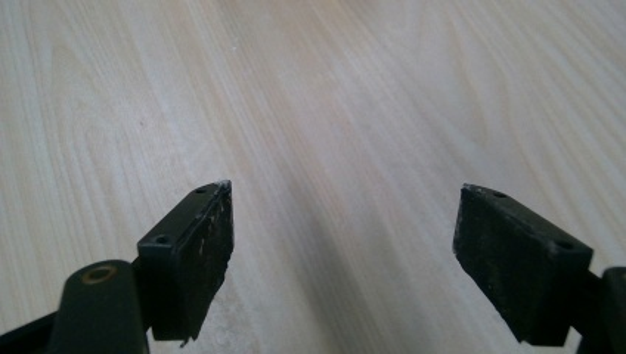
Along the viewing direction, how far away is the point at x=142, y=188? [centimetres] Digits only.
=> 15.3
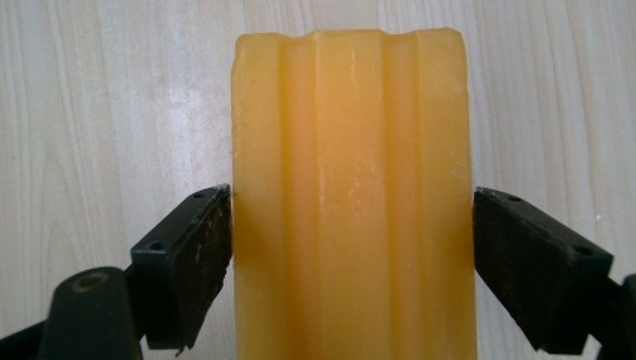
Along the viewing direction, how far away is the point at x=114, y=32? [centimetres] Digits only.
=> 18.3
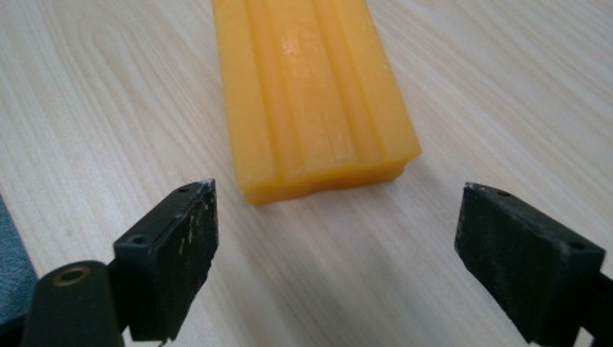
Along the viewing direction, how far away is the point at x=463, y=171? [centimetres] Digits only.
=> 15.5
